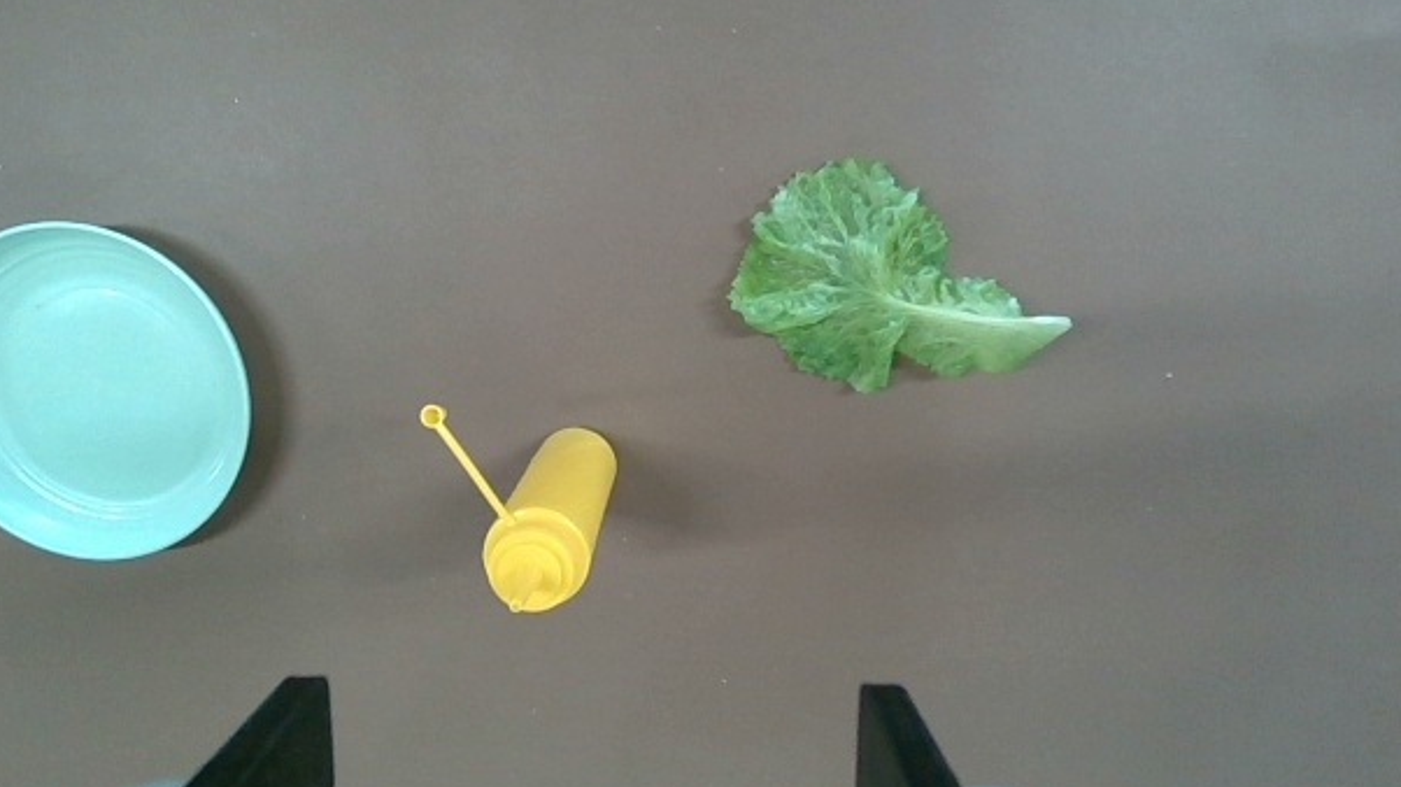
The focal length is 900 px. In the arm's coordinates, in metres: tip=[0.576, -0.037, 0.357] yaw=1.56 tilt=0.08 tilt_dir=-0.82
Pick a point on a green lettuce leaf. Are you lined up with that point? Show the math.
Green lettuce leaf: pixel (845, 280)
Where the gripper would land: (673, 372)
Gap right in the picture ≈ 0.094 m
Gap up in the picture ≈ 0.054 m
Picture right, in the arm's axes = (cos(yaw), sin(yaw)) = (cos(1.56), sin(1.56)) = (0.011, 1.000)
Picture up, in the arm's axes = (-sin(yaw), cos(yaw)) = (-1.000, 0.011)
Move = gap right × picture right + gap up × picture up = 0.094 × (0.011, 1.000) + 0.054 × (-1.000, 0.011) = (-0.053, 0.095) m
Target = tip + move = (0.576, -0.037) + (-0.053, 0.095) = (0.523, 0.058) m
Distance to move = √((-0.053)² + 0.095²) = 0.109 m
Lined up (within 0.02 m)? 0.109 ≥ 0.02, so no
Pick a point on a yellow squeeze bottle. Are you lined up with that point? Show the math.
Yellow squeeze bottle: pixel (541, 541)
Where the gripper would land: (673, 372)
Gap right in the picture ≈ -0.051 m
Gap up in the picture ≈ -0.048 m
Picture right, in the arm's axes = (cos(yaw), sin(yaw)) = (cos(1.56), sin(1.56)) = (0.011, 1.000)
Picture up, in the arm's axes = (-sin(yaw), cos(yaw)) = (-1.000, 0.011)
Move = gap right × picture right + gap up × picture up = -0.051 × (0.011, 1.000) + (-0.048) × (-1.000, 0.011) = (0.047, -0.052) m
Target = tip + move = (0.576, -0.037) + (0.047, -0.052) = (0.623, -0.089) m
Distance to move = √(0.047² + (-0.052)²) = 0.070 m
Lined up (within 0.02 m)? 0.070 ≥ 0.02, so no
